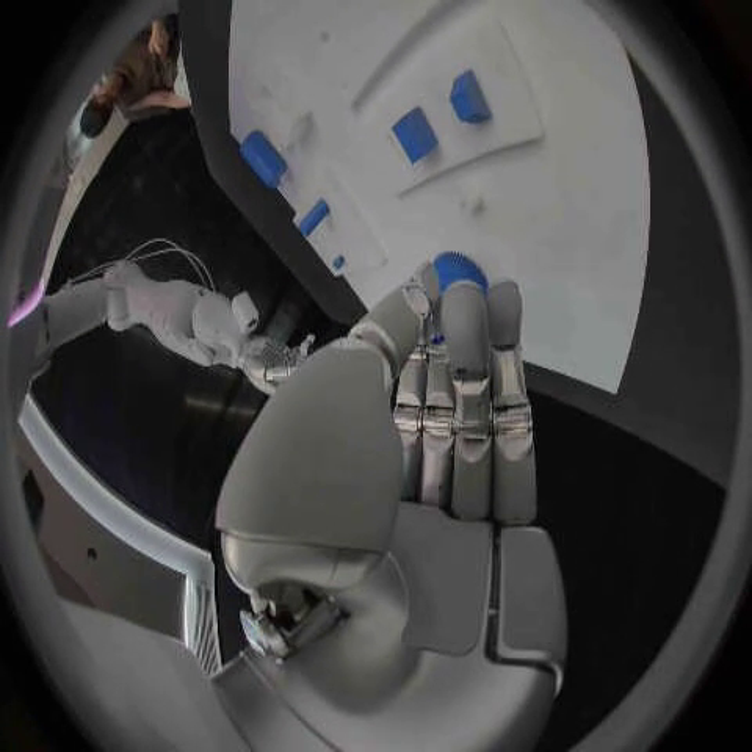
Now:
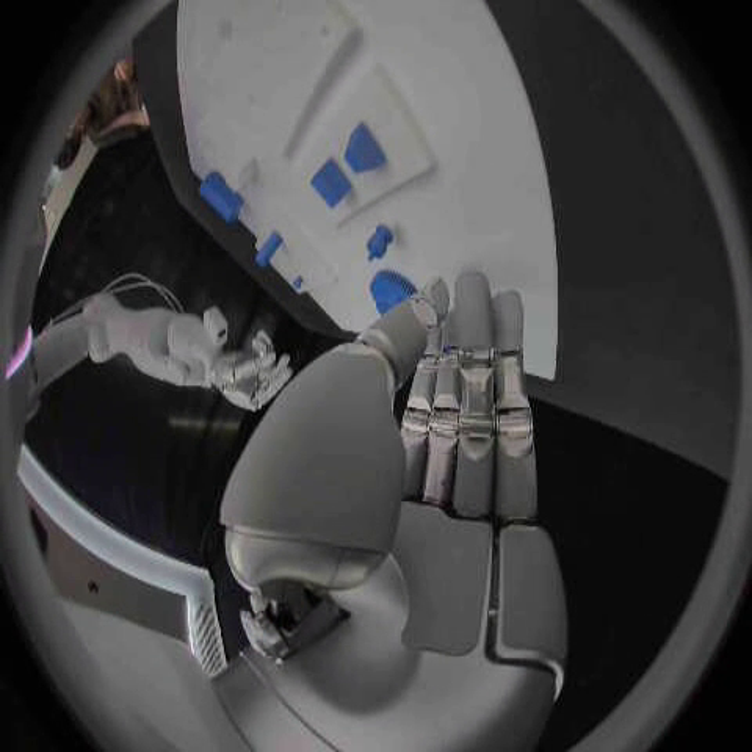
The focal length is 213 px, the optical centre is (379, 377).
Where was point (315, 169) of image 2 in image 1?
[393, 123]
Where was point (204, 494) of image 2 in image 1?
[215, 475]
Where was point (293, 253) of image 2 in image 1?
[339, 227]
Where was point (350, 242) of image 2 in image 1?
[413, 215]
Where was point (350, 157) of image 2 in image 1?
[455, 102]
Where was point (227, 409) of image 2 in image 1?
[247, 395]
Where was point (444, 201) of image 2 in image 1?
[541, 177]
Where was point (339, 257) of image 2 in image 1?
[394, 234]
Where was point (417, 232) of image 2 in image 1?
[502, 209]
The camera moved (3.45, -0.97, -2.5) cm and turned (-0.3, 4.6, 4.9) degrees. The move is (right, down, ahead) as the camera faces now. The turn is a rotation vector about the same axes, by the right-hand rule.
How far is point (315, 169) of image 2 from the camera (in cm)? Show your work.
Same point in image 1: (393, 123)
Lens distortion: too large to triangulate
Depth ≈ 12.1 cm
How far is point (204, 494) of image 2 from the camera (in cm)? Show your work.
Same point in image 1: (215, 475)
Lens distortion: too large to triangulate
Depth ≈ 112.6 cm
